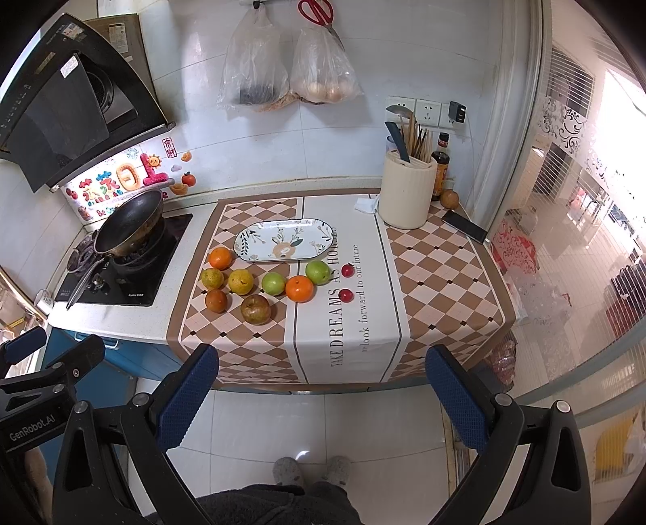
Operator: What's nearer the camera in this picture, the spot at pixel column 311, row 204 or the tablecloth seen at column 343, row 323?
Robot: The tablecloth seen at column 343, row 323.
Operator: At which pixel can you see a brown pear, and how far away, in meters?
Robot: column 255, row 309, 0.517 metres
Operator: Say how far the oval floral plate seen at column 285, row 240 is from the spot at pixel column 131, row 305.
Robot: Around 0.526 metres.
